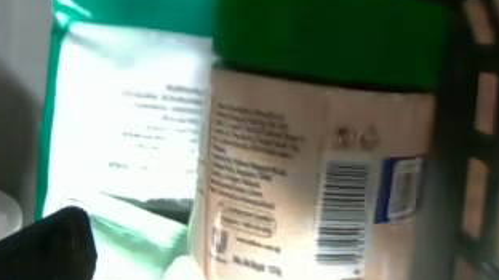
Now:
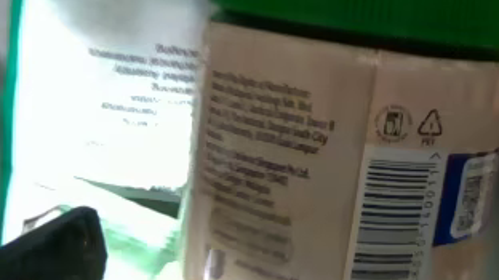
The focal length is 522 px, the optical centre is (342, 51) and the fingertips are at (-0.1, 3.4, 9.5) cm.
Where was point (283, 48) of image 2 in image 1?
[268, 86]
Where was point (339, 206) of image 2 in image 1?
[307, 194]
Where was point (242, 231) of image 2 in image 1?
[240, 215]
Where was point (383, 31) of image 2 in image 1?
[337, 74]
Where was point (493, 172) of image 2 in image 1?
[418, 170]
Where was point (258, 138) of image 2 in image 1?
[251, 149]
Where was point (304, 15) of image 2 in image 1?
[282, 64]
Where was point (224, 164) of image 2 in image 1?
[227, 168]
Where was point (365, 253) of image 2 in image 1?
[326, 227]
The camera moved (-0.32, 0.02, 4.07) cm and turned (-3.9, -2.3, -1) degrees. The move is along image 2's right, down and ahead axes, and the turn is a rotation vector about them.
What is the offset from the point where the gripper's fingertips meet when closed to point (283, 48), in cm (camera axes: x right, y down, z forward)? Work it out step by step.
In image 1: (268, 86)
Lens distortion: small
Without the rotation = (268, 86) rotated by (3.9, 2.3, 1) degrees = (289, 49)
Disparity in x = 289 - 283 = 6 px, too small to triangulate
Depth by eye: about 8.3 cm
Right of the camera = (x - centre x) * depth / focal length = (283 - 342) * 8.3 / 522 = -0.9 cm
Down from the camera = (y - centre y) * depth / focal length = (48 - 51) * 8.3 / 522 = 0.0 cm
Offset = (right, down, depth) - fingertips = (-0.9, 0.0, 8.3) - (-0.1, 3.4, 9.5) = (-0.8, -3.4, -1.2) cm
Would the fingertips close on that exact spot? no
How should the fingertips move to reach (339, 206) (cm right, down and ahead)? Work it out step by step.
In image 1: (307, 194)
Lens distortion: small
Without the rotation = (307, 194) rotated by (3.9, 2.3, 1) degrees = (326, 156)
Disparity in y = 156 - 206 = -50 px
Pixels from centre = 156 - 51 = 105 px
Depth = (focal length * move down - pixels from centre * move ahead) / disparity = (522 * 0.02 - 105 * 4.07) / (-50) = (10.44 - 427.35) / (-50) = -416.91 / (-50) = 8.3 cm
Right of the camera = (x - centre x) * depth / focal length = (339 - 342) * 8.3 / 522 = 0.0 cm
Down from the camera = (y - centre y) * depth / focal length = (206 - 51) * 8.3 / 522 = 2.5 cm
Offset = (right, down, depth) - fingertips = (0.0, 2.5, 8.3) - (-0.1, 3.4, 9.5) = (0.1, -0.9, -1.2) cm
Would the fingertips close on that exact spot? maybe
